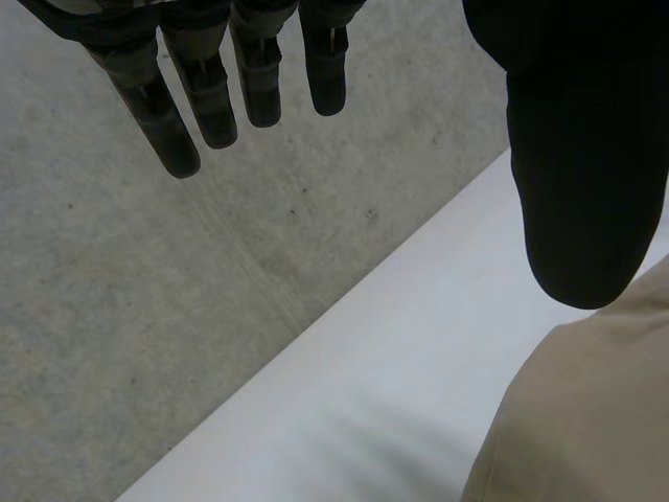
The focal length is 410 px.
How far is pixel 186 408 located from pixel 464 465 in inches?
16.29

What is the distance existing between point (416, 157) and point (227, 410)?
517 millimetres

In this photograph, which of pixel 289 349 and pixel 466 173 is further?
pixel 466 173

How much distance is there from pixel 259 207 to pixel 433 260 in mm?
260

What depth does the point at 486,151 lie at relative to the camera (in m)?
0.817

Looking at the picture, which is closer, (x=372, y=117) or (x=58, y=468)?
(x=58, y=468)

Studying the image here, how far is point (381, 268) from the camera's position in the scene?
65.7 centimetres

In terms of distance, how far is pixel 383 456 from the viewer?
28.5 centimetres

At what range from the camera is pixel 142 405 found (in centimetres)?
51.7

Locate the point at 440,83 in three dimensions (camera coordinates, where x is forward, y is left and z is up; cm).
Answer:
(77.7, -20.0, 32.6)

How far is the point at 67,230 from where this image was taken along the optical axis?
1.622ft

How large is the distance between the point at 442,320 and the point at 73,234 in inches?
17.46

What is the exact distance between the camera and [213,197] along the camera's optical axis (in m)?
0.576

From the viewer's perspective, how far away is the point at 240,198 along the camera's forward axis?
592 millimetres

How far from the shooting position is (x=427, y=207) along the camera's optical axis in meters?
0.739

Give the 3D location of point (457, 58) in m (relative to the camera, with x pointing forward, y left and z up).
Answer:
(0.801, -0.239, 0.386)

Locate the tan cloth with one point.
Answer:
[584,417]
